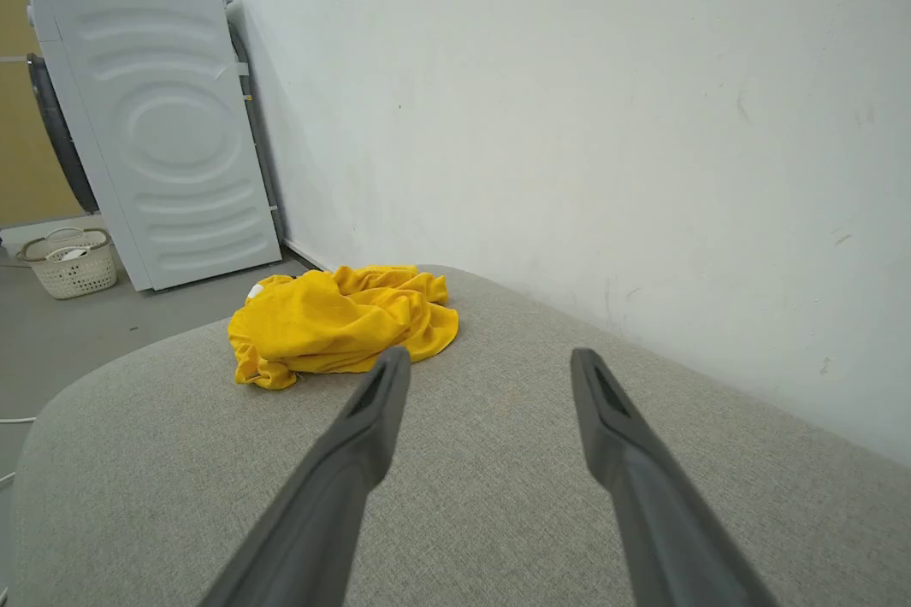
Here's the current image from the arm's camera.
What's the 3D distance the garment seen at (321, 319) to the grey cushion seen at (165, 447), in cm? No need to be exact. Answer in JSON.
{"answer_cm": 14}
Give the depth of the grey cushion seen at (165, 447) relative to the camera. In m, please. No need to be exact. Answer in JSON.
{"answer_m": 0.31}
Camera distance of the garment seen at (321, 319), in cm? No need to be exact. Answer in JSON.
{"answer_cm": 34}
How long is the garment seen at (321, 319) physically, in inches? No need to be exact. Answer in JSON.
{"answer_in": 9}
